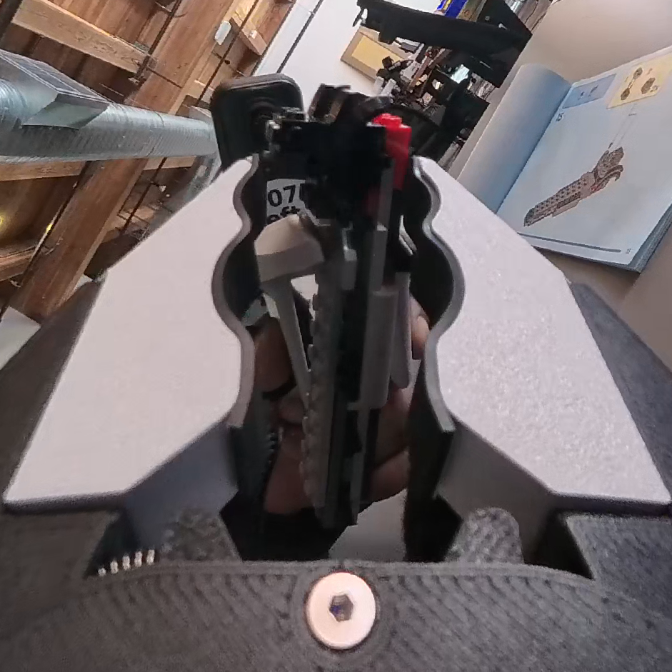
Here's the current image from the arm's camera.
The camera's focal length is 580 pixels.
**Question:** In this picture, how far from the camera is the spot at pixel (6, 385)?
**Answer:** 7.8 centimetres

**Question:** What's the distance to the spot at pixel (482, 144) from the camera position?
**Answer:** 40.8 centimetres

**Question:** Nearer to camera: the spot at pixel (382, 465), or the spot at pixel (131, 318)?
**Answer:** the spot at pixel (131, 318)

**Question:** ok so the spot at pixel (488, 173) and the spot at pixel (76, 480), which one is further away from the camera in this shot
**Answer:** the spot at pixel (488, 173)

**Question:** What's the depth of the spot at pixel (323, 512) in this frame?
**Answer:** 17.3 centimetres

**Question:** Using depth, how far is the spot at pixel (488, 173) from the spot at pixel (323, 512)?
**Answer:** 30.5 centimetres

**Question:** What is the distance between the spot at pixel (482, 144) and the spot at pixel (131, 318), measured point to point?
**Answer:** 37.9 centimetres

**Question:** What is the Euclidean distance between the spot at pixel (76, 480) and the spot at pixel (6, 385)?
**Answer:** 1.9 centimetres

